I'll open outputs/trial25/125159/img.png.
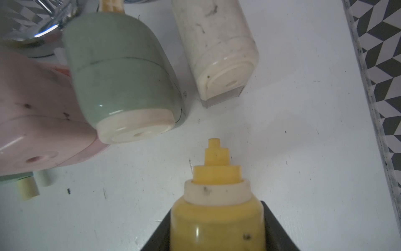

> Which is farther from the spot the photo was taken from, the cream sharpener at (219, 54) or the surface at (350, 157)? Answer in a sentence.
The surface at (350, 157) is further away.
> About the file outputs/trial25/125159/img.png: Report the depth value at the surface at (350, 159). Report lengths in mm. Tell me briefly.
Around 176 mm.
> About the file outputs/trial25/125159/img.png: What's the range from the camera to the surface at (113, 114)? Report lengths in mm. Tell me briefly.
Maybe 80 mm.
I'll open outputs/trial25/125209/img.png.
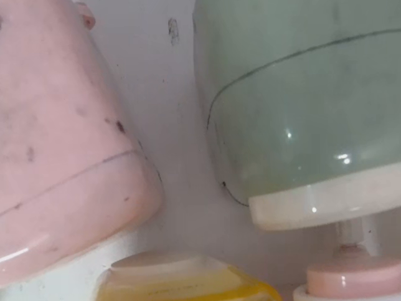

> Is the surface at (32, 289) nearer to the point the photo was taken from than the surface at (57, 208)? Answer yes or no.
No
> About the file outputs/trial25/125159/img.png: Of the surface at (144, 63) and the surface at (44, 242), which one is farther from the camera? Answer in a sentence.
I'd go with the surface at (44, 242).
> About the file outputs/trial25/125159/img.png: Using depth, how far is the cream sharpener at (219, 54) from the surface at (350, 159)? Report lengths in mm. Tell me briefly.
About 214 mm.
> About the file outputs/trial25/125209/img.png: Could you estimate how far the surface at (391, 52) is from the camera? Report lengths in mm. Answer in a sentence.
I'd say 103 mm.
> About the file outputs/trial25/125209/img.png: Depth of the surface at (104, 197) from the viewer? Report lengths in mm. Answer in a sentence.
It's roughly 99 mm from the lens.
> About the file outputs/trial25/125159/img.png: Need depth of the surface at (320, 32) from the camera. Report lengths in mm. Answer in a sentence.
It's roughly 193 mm from the lens.
